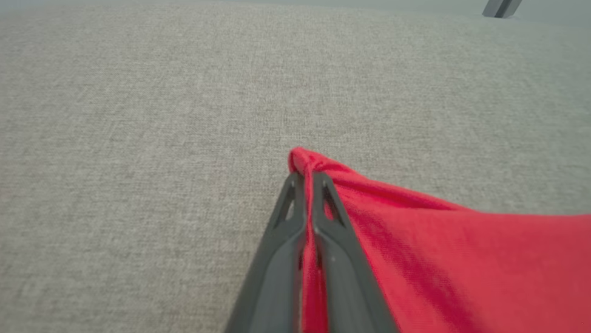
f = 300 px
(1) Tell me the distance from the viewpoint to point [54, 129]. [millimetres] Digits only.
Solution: 148
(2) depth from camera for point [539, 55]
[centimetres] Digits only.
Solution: 20.2
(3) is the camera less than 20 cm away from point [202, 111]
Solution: yes
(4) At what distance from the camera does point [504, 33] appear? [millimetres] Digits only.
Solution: 223
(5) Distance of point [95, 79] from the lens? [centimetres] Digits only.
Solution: 17.3
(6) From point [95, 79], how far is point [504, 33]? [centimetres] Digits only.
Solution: 29.4
